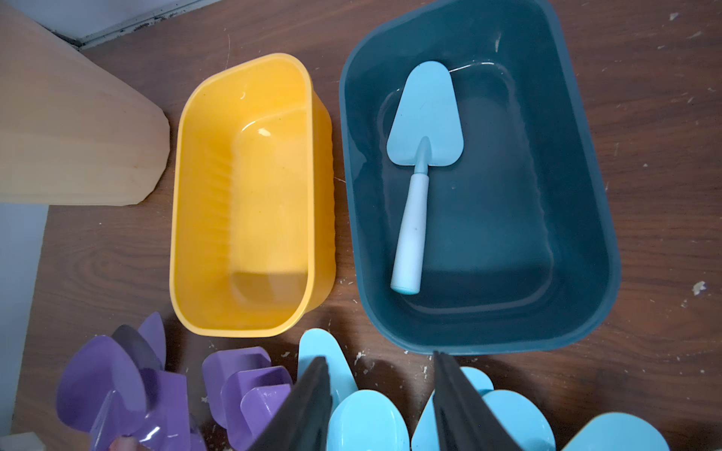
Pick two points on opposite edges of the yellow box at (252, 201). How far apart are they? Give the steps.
Real span: about 25.1 cm
Edges: (252, 60), (252, 336)
Span in pixels = 336 - 60 = 276 px
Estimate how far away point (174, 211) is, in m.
0.268
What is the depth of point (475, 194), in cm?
23.9
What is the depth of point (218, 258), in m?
0.303
